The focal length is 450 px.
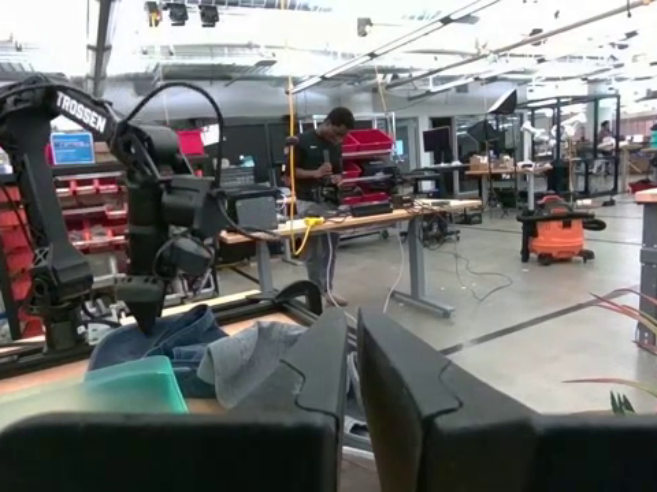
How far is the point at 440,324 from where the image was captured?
3072mm

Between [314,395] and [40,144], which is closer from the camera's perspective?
[314,395]

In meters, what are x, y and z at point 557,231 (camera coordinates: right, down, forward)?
(2.124, -0.134, 4.225)

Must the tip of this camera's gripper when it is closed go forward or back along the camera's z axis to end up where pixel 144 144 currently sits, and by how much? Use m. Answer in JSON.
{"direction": "forward", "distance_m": 0.427}

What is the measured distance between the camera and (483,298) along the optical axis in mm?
3489

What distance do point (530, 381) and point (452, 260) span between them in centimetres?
247.6

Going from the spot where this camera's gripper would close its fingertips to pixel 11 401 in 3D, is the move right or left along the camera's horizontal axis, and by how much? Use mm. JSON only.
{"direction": "left", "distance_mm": 331}

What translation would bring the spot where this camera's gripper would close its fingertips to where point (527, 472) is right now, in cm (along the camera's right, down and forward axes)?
(1.3, 0.0, -7.1)

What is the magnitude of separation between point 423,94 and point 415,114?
0.265 meters

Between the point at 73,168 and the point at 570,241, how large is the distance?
405.9 cm

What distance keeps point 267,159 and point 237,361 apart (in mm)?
5204

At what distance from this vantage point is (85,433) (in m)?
0.034

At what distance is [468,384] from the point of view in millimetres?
67

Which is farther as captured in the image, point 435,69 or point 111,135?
point 435,69

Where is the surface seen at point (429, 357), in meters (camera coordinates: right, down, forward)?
(0.017, 0.019, 0.076)

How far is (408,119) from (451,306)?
11.711 feet

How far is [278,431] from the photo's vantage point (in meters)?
0.035

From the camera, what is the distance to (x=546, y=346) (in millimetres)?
2657

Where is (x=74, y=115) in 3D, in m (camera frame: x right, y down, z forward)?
(-0.341, -0.176, 0.573)

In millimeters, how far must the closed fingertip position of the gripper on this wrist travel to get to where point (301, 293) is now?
753

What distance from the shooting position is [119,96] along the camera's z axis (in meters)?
5.130

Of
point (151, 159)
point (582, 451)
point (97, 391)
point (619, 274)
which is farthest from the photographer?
point (619, 274)

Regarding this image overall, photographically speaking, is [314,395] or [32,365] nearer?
[314,395]

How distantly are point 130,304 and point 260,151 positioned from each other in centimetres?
513.7

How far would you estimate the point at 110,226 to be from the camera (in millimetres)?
2262

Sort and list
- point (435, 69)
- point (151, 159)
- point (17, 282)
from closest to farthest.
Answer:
point (151, 159) < point (17, 282) < point (435, 69)

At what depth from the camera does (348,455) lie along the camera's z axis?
15.78 inches
